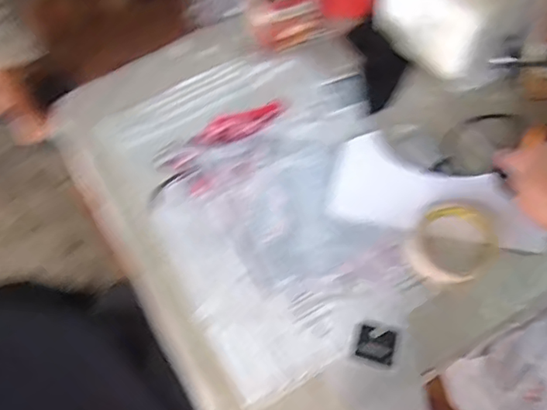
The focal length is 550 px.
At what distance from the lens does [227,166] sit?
2.380ft

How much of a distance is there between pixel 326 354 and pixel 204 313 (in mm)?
145

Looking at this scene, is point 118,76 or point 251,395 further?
point 118,76

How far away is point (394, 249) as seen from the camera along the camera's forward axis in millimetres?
646

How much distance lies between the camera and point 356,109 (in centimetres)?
75.5

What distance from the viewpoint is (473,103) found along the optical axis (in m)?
0.769

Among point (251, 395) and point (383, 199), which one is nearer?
point (251, 395)

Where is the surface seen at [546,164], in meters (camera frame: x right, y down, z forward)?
(0.274, -0.041, 0.552)

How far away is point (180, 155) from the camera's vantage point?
73.7cm

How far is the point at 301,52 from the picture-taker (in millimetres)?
797

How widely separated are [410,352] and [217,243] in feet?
0.837

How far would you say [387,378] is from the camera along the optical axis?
0.578m

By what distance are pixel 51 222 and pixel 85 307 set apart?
98.9cm

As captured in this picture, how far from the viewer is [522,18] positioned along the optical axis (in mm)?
717

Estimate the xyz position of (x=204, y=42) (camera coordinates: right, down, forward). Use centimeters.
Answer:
(-10.6, -24.8, 84.0)

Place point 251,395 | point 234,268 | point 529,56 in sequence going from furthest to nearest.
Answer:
point 529,56 → point 234,268 → point 251,395

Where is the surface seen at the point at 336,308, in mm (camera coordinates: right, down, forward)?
(72, 117, 623)

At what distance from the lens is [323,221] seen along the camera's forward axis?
67.9 cm

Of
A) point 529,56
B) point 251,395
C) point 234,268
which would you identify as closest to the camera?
point 251,395

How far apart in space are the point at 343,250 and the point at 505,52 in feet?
1.185

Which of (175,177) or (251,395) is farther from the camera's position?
(175,177)

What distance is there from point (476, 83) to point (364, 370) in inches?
16.98

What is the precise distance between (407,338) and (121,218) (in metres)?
0.380
